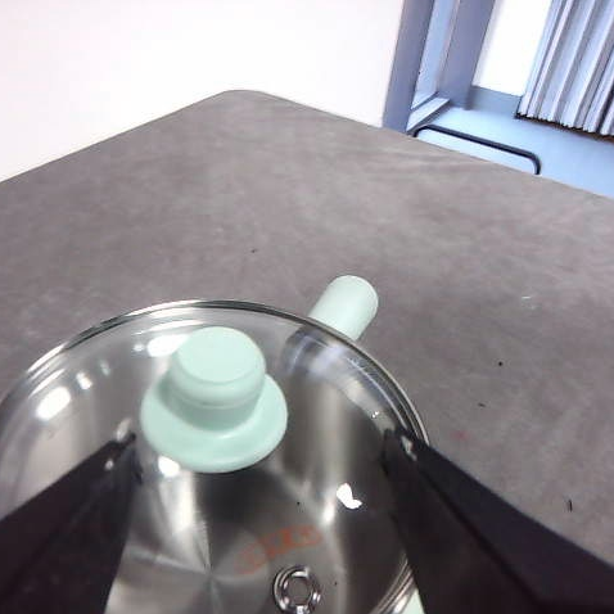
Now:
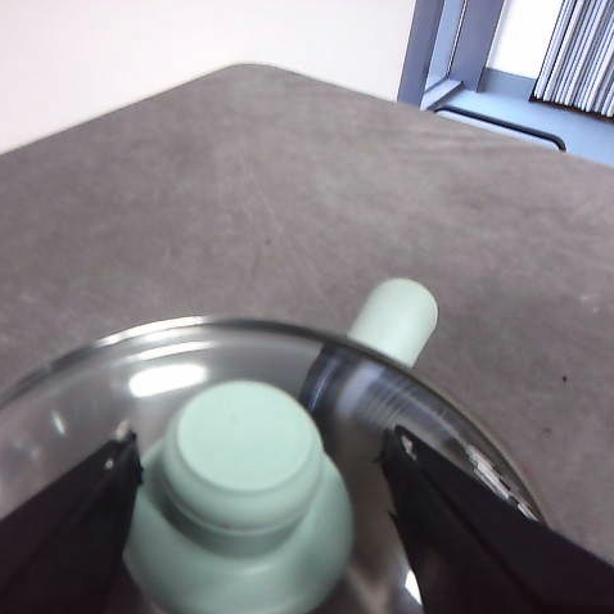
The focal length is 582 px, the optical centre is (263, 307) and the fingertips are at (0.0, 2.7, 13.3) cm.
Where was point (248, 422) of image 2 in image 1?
[220, 347]
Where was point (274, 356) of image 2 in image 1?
[247, 327]
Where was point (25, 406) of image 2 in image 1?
[78, 356]
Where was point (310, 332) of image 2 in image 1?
[276, 311]
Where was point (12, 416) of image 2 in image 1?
[69, 362]
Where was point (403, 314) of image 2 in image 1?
[350, 301]
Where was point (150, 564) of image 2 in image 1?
[157, 433]
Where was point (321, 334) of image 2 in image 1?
[284, 313]
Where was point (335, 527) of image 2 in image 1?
[273, 418]
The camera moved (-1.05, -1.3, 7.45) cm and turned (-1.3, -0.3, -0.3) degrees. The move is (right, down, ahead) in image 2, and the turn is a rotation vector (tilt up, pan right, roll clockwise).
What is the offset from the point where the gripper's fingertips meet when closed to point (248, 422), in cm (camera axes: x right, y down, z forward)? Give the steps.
Same point in image 1: (220, 347)
Lens distortion: small
With the camera's turn undone = (220, 347) rotated by (1.3, 0.3, 0.3) degrees = (223, 334)
Parallax in y = 334 − 422 = -88 px
Pixels from centre = 334 − 307 = 27 px
Depth = (focal length × move down − pixels from centre × move ahead) / parallax = (582 × (-1.3) − 27 × 7.45) / (-88) = (-756.6 − 201.15) / (-88) = -957.75 / (-88) = 10.9 cm
Right of the camera = (x − centre x) × depth / focal length = (248 − 263) × 10.9 / 582 = -0.3 cm
Down from the camera = (y − centre y) × depth / focal length = (422 − 307) × 10.9 / 582 = 2.2 cm
Offset = (right, down, depth) − fingertips = (-0.3, 2.2, 10.9) − (0.0, 2.7, 13.3) = (-0.3, -0.5, -2.4) cm
Between the fingers? maybe
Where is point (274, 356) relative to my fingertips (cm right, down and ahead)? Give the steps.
Same point in image 1: (247, 327)
Lens distortion: small
With the camera's turn undone = (247, 327) rotated by (1.3, 0.3, 0.3) degrees = (250, 314)
Parallax in y = 314 − 356 = -42 px
Pixels from centre = 314 − 307 = 7 px
Depth = (focal length × move down − pixels from centre × move ahead) / parallax = (582 × (-1.3) − 7 × 7.45) / (-42) = (-756.6 − 52.15) / (-42) = -808.75 / (-42) = 19.3 cm
Right of the camera = (x − centre x) × depth / focal length = (274 − 263) × 19.3 / 582 = 0.4 cm
Down from the camera = (y − centre y) × depth / focal length = (356 − 307) × 19.3 / 582 = 1.6 cm
Offset = (right, down, depth) − fingertips = (0.4, 1.6, 19.3) − (0.0, 2.7, 13.3) = (0.4, -1.1, 6.0) cm
Between the fingers? no
